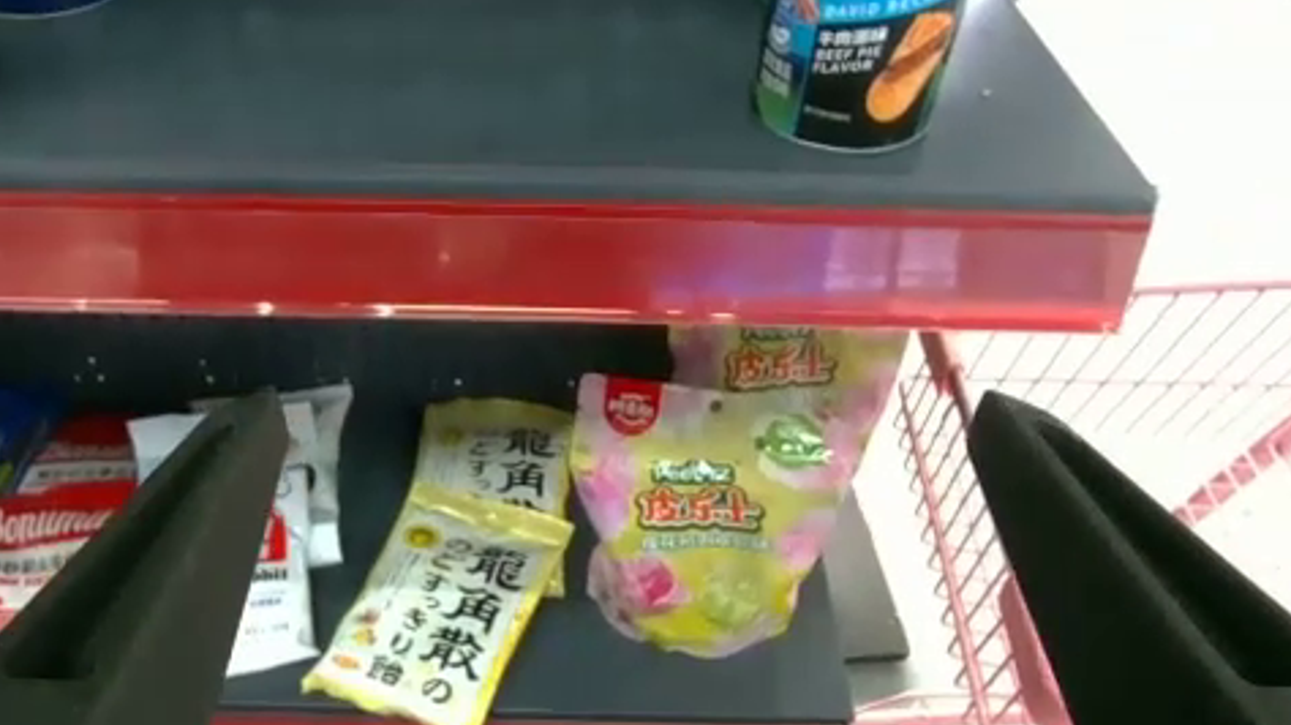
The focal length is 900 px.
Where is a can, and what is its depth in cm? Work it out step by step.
Position in the image: (864, 17)
Edge pixels: (767, 35), (942, 60)
Apparent size = √((942 - 767)² + (60 - 35)²) = 177 px
Physical size ≈ 5.8 cm
Depth = focal length · physical size / apparent size = 900 · 5.8 / 177 = 29.5 cm
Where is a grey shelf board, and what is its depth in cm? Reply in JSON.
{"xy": [499, 80], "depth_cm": 34.9}
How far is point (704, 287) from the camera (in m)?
0.312
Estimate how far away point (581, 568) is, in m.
0.700
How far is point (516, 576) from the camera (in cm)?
66.5
